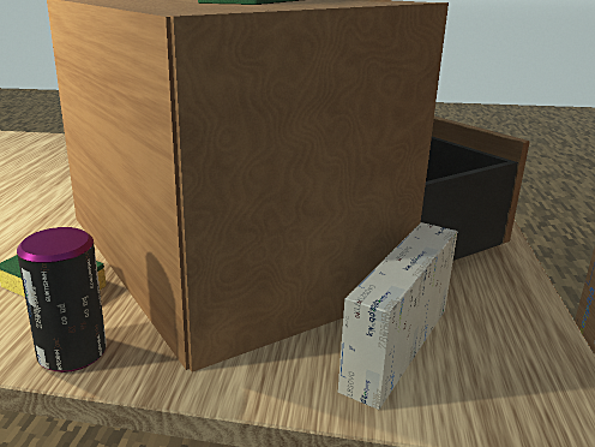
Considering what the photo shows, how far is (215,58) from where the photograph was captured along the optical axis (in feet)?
1.373

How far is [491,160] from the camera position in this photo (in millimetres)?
741

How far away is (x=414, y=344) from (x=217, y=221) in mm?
221

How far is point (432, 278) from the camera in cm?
54.3

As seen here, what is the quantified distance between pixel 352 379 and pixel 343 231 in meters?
0.145

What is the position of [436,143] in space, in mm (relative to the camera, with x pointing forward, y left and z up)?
(809, -192, 112)

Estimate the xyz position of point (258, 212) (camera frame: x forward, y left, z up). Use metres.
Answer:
(0.495, 0.035, 0.010)

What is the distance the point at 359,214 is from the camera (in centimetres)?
56.8

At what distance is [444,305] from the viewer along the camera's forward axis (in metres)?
0.622

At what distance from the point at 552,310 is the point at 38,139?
1.049m

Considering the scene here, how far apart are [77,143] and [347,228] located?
0.381 metres

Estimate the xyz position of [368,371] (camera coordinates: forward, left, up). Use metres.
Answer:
(0.477, -0.058, -0.123)

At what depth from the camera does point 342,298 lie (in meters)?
0.599

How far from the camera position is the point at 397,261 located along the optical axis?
525mm

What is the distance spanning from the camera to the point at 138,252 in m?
0.572

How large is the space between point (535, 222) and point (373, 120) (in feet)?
7.827

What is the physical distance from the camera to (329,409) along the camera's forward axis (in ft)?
1.590

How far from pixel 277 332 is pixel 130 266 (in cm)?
18.3
